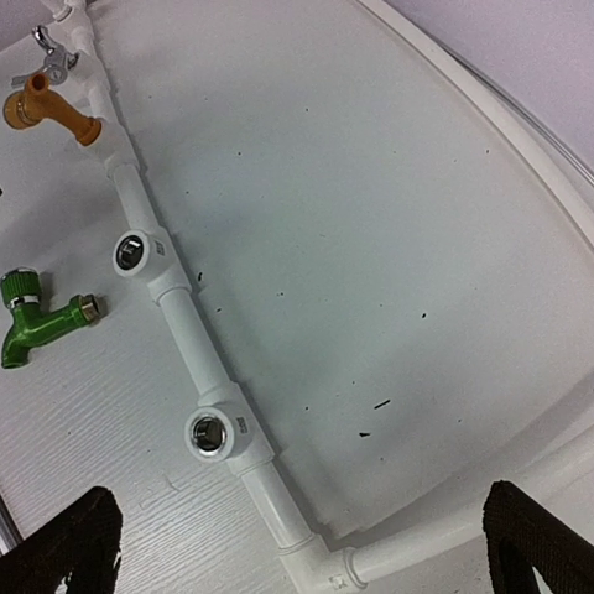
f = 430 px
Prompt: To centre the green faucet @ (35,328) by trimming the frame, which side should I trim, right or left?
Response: right

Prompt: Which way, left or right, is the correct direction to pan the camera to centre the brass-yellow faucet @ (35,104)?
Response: left

